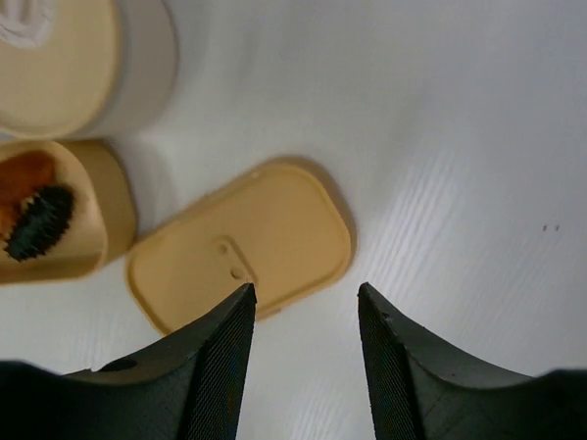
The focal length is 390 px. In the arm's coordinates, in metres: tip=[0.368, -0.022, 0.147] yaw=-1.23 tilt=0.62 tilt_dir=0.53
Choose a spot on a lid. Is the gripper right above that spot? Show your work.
Lid: at (275, 230)
Going straight down, the gripper lands at: (330, 220)
Offset right in the image ≈ -0.039 m
Offset up in the image ≈ -0.009 m
Image right, in the arm's axes = (cos(yaw), sin(yaw)) = (cos(-1.23), sin(-1.23)) = (0.334, -0.942)
Image up, in the arm's axes = (-sin(yaw), cos(yaw)) = (0.942, 0.334)
Move = offset right * image right + offset up * image up = -0.039 * (0.334, -0.942) + (-0.009) * (0.942, 0.334) = (-0.022, 0.034) m
New position = tip + move = (0.368, -0.022) + (-0.022, 0.034) = (0.346, 0.012) m
Length of the move = sqrt((-0.022)^2 + 0.034^2) = 0.040 m
Lined up (within 0.02 m)? 0.040 >= 0.02, so no
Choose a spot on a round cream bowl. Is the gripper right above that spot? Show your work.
Round cream bowl: at (90, 64)
Going straight down, the gripper lands at: (330, 220)
Offset right in the image ≈ -0.120 m
Offset up in the image ≈ 0.092 m
Image right, in the arm's axes = (cos(yaw), sin(yaw)) = (cos(-1.23), sin(-1.23)) = (0.334, -0.942)
Image up, in the arm's axes = (-sin(yaw), cos(yaw)) = (0.942, 0.334)
Move = offset right * image right + offset up * image up = -0.120 * (0.334, -0.942) + 0.092 * (0.942, 0.334) = (0.047, 0.144) m
New position = tip + move = (0.368, -0.022) + (0.047, 0.144) = (0.415, 0.122) m
Length of the move = sqrt(0.047^2 + 0.144^2) = 0.151 m
Lined up (within 0.02 m)? 0.151 >= 0.02, so no
